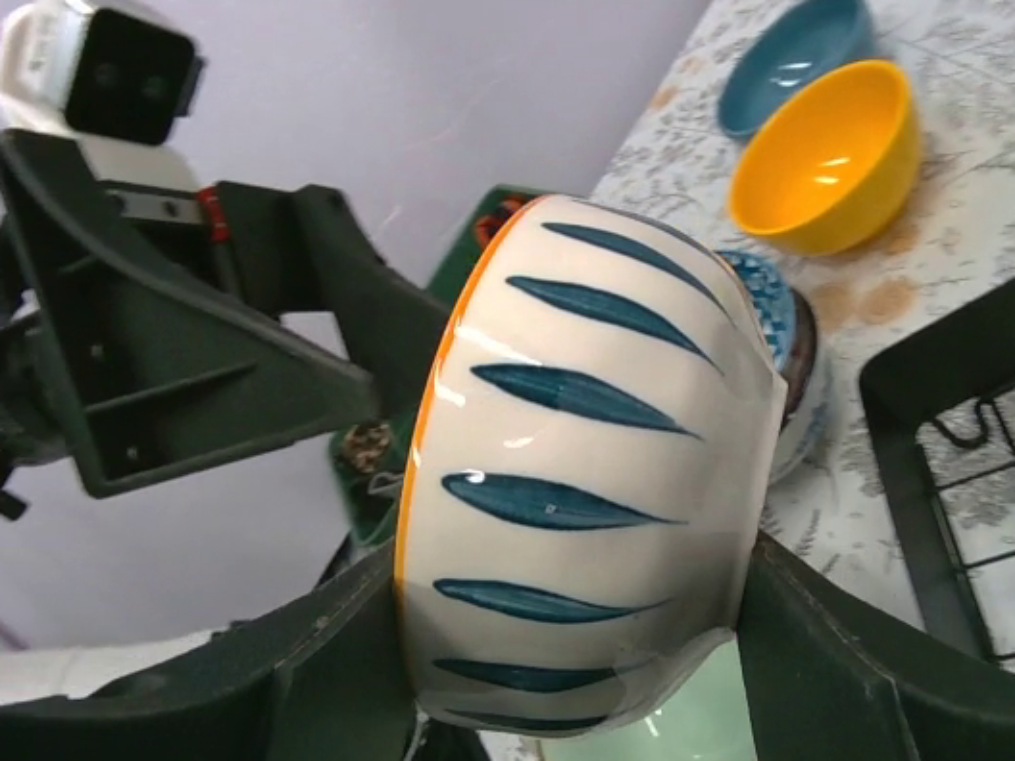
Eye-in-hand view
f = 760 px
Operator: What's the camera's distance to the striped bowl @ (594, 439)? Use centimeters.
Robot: 11.0 cm
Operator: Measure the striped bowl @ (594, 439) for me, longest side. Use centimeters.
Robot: 9.0 cm
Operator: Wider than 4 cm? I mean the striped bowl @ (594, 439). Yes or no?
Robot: yes
